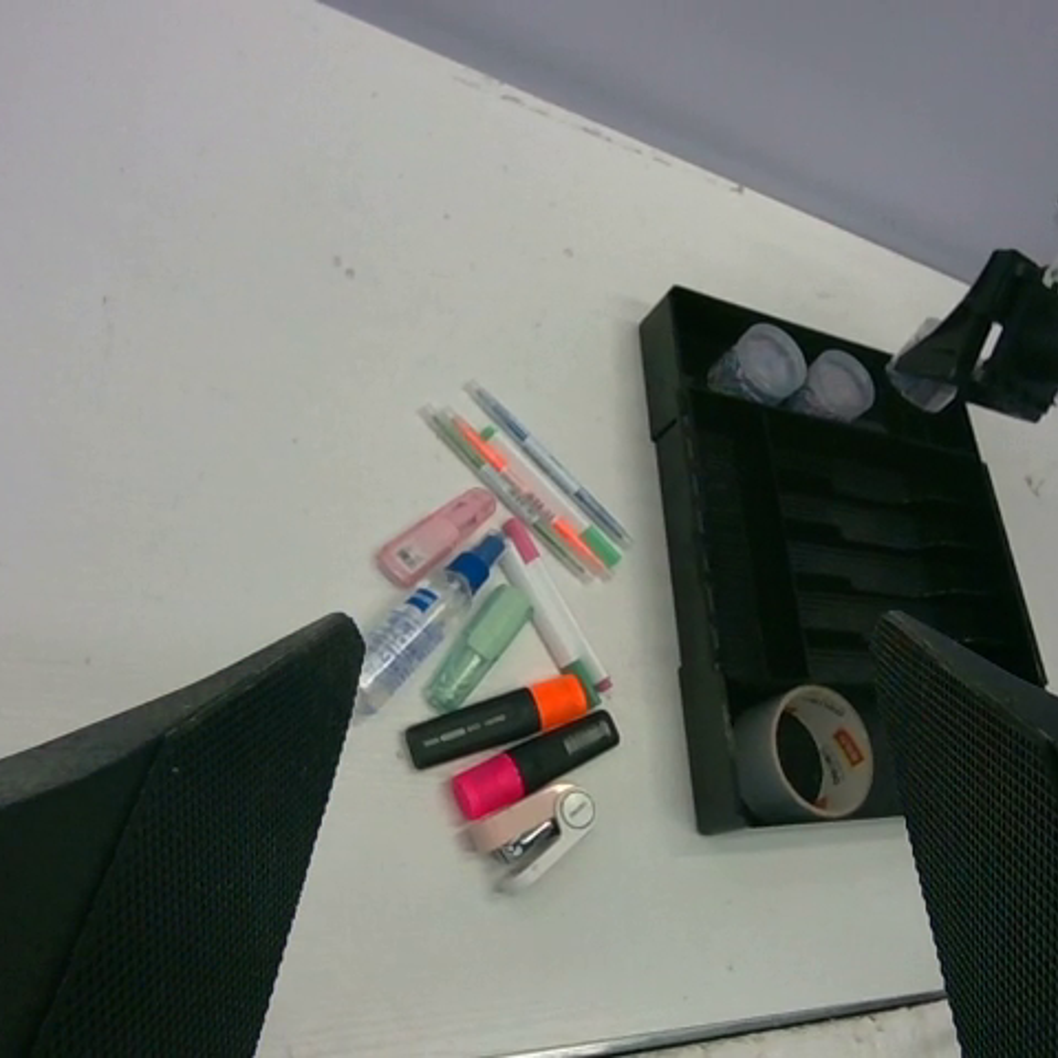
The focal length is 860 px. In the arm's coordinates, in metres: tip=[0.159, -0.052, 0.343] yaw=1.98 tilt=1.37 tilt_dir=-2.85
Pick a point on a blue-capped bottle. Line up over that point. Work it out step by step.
Blue-capped bottle: pixel (435, 607)
Spot straight below the gripper: (280, 881)
Error right in the picture ≈ 0.049 m
Error up in the picture ≈ 0.141 m
Picture right, in the arm's axes = (cos(yaw), sin(yaw)) = (cos(1.98), sin(1.98)) = (-0.398, 0.917)
Picture up, in the arm's axes = (-sin(yaw), cos(yaw)) = (-0.917, -0.398)
Move = error right × picture right + error up × picture up = 0.049 × (-0.398, 0.917) + 0.141 × (-0.917, -0.398) = (-0.149, -0.011) m
Goal = tip + move = (0.159, -0.052) + (-0.149, -0.011) = (0.010, -0.063) m
Length of the move = √((-0.149)² + (-0.011)²) = 0.149 m
Lined up already (within 0.02 m)? 0.149 ≥ 0.02, so no
